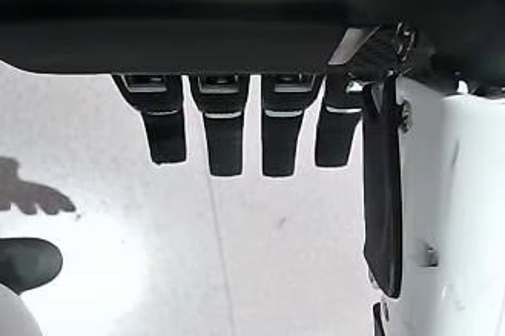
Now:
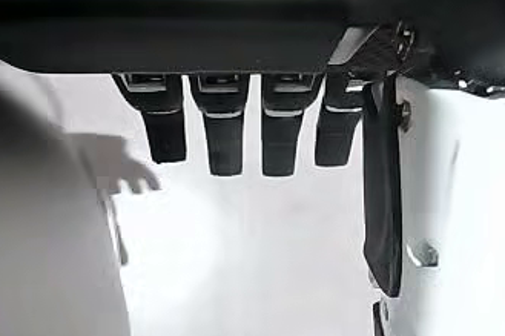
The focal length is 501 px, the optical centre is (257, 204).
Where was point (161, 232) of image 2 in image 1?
[171, 262]
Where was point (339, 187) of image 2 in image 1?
[323, 194]
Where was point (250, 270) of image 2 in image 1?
[256, 283]
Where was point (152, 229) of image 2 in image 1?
[162, 260]
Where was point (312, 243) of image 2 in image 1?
[306, 248]
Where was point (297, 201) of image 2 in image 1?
[288, 213]
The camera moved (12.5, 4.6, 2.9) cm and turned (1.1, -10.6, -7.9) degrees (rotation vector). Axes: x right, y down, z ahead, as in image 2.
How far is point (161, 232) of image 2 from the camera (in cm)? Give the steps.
Match in image 1: (171, 262)
Lens distortion: small
Without the rotation = (171, 262) rotated by (-1.1, 10.6, 7.9) degrees = (256, 265)
Disparity in x = 256 - 161 = 95 px
Pixels from centre = 256 - 257 = -1 px
Depth = (focal length * move right - pixels from centre * move ahead) / disparity = (501 * 12.5 - (-1) * 2.9) / 95 = (6262.5 - (-2.9)) / 95 = 6265.4 / 95 = 66.0 cm
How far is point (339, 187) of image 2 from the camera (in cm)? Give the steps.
Match in image 1: (323, 194)
Lens distortion: small
Without the rotation = (323, 194) rotated by (-1.1, 10.6, 7.9) degrees = (421, 220)
Disparity in x = 421 - 339 = 82 px
Pixels from centre = 421 - 257 = 164 px
Depth = (focal length * move right - pixels from centre * move ahead) / disparity = (501 * 12.5 - 164 * 2.9) / 82 = (6262.5 - 475.6) / 82 = 5786.9 / 82 = 70.6 cm
